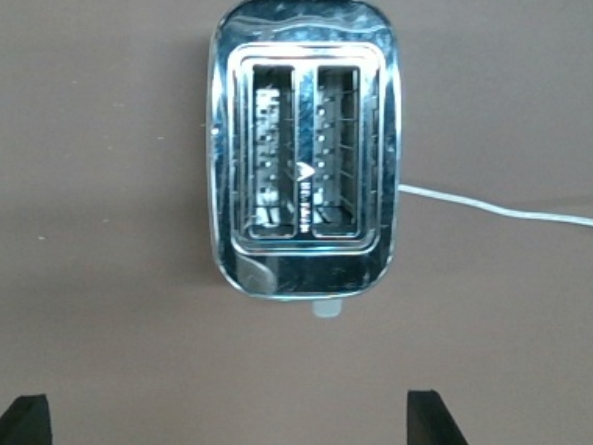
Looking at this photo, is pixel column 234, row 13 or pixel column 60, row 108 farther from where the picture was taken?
pixel column 60, row 108
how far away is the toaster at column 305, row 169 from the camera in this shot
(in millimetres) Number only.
487
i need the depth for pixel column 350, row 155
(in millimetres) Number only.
525
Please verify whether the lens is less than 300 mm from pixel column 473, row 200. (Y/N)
N
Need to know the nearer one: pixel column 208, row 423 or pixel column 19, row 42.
pixel column 19, row 42
